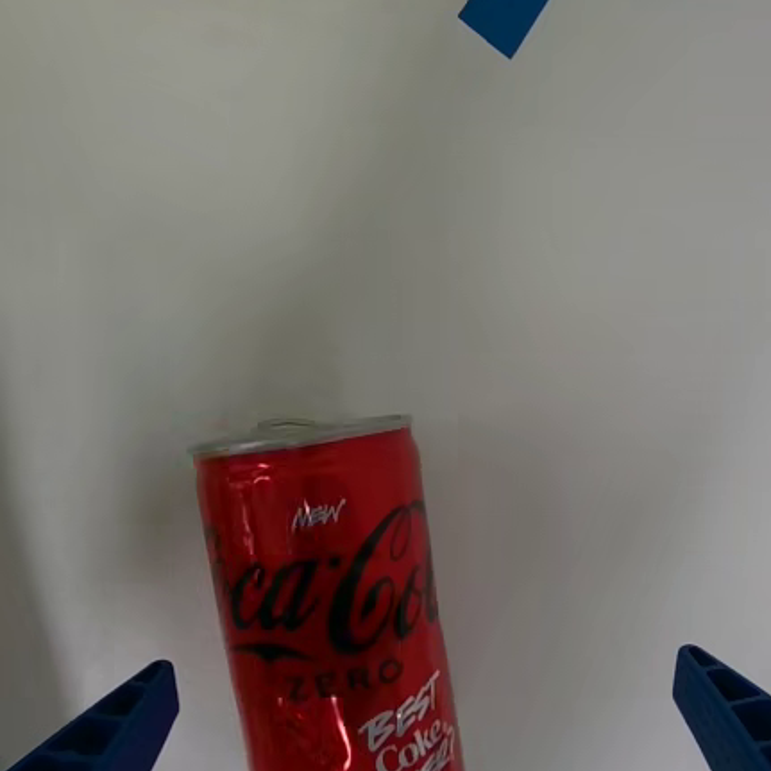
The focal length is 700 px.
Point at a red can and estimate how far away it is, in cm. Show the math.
Pixel: (335, 650)
Endpoints: (231, 668), (442, 637)
Size in pixels = √((442 − 231)² + (668 − 637)²) = 213 px
True size ≈ 4.8 cm
Depth = focal length × true size / size in pixels = 700 × 4.8 / 213 = 15.8 cm
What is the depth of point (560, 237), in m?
0.210
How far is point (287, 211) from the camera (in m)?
0.189
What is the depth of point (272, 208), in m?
0.188
